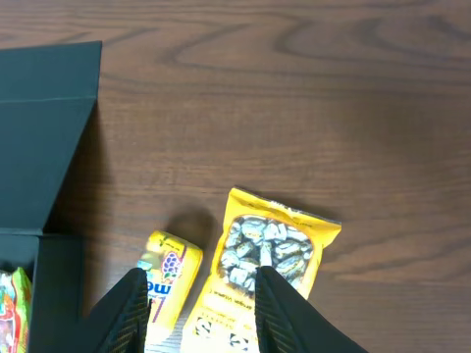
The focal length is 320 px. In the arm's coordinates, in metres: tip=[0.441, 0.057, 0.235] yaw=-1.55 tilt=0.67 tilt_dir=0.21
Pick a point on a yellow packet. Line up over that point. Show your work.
Yellow packet: at (277, 236)
Where the gripper would land: (231, 262)
Error right in the picture ≈ 0.044 m
Error up in the picture ≈ 0.024 m
Picture right, in the arm's axes = (cos(yaw), sin(yaw)) = (cos(-1.55), sin(-1.55)) = (0.021, -1.000)
Picture up, in the arm's axes = (-sin(yaw), cos(yaw)) = (1.000, 0.021)
Move = error right × picture right + error up × picture up = 0.044 × (0.021, -1.000) + 0.024 × (1.000, 0.021) = (0.025, -0.043) m
Target = tip + move = (0.441, 0.057) + (0.025, -0.043) = (0.466, 0.014) m
Distance to move = √(0.025² + (-0.043)²) = 0.050 m
Lined up to begin with (within 0.02 m)? 0.050 ≥ 0.02, so no
